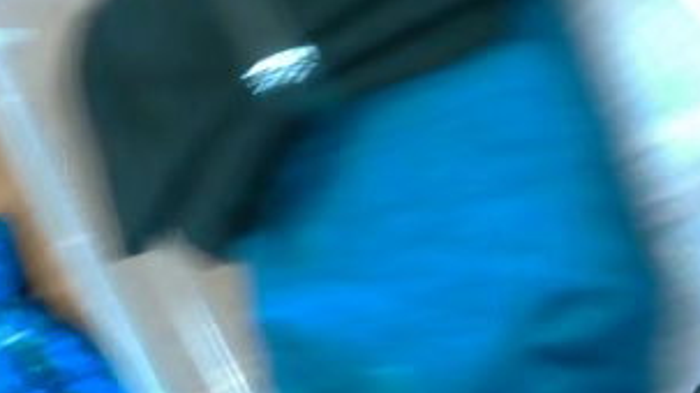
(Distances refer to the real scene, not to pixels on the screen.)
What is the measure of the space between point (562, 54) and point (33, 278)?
1.531 ft

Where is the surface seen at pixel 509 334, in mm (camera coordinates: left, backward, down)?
(-62, -299, 53)

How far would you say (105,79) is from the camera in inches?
12.41

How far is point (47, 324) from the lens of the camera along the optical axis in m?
0.564

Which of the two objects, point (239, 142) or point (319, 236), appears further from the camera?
point (319, 236)

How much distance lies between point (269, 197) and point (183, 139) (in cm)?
7.5

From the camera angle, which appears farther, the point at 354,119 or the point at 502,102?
the point at 354,119

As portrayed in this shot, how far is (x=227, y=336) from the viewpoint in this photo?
365 millimetres

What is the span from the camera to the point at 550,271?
285 millimetres

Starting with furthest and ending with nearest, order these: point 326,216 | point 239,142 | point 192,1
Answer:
1. point 326,216
2. point 192,1
3. point 239,142

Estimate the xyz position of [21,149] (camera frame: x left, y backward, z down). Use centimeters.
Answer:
(16.0, -36.0, -2.3)

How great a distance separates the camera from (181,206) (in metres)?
0.293

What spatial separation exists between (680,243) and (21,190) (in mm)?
484

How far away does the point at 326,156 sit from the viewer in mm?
325

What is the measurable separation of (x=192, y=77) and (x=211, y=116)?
21 millimetres

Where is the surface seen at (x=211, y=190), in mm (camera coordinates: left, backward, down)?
(52, -283, -2)

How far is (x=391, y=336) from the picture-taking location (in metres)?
0.327

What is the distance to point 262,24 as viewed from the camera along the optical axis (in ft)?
0.875

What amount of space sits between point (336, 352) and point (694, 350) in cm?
15.1

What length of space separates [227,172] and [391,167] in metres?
0.071

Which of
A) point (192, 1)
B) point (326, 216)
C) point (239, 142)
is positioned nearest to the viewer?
point (239, 142)

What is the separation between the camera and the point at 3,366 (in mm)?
549

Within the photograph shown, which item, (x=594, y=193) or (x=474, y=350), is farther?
(x=474, y=350)
